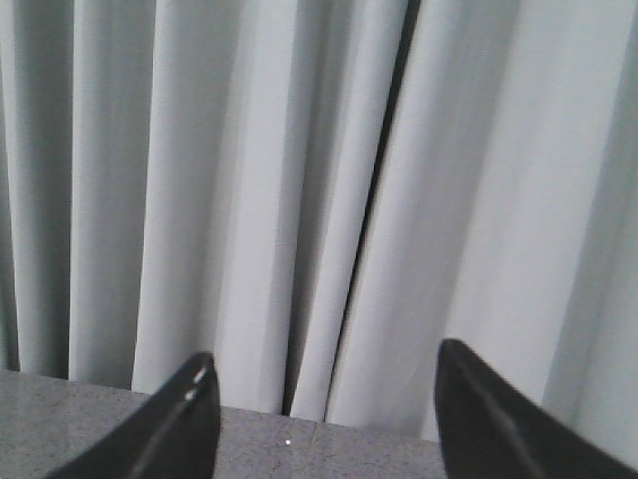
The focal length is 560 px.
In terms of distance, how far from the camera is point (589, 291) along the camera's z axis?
623 mm

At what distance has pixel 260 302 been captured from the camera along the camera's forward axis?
2.098 feet

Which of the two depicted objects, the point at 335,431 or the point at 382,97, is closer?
the point at 382,97

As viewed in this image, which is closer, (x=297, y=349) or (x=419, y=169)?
(x=419, y=169)

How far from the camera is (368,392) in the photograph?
66.1cm

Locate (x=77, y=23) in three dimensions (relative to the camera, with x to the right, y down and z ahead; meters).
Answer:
(-0.259, -0.231, 0.603)

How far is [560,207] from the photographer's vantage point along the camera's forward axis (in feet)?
1.942

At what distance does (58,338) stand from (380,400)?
420mm

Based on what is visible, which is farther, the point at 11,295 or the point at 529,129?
the point at 11,295

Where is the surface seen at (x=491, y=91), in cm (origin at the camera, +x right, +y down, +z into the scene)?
(18.8, -16.1, 61.0)

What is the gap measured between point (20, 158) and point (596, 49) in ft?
2.067

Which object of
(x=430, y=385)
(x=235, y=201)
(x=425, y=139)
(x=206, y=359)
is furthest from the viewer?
(x=430, y=385)

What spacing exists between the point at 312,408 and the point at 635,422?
1.231 feet

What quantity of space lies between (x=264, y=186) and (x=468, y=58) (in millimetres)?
257

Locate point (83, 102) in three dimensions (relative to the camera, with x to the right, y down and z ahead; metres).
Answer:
(-0.263, -0.152, 0.627)

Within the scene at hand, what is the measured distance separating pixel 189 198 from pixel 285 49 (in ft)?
0.668

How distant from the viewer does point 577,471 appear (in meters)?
0.068

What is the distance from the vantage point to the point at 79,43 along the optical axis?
60.8cm

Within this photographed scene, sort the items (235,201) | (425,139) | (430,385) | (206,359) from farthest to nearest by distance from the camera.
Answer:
(430,385)
(235,201)
(425,139)
(206,359)

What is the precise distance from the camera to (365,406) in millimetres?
665

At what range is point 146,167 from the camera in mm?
663

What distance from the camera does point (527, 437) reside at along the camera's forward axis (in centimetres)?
7.7

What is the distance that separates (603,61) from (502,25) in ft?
0.354
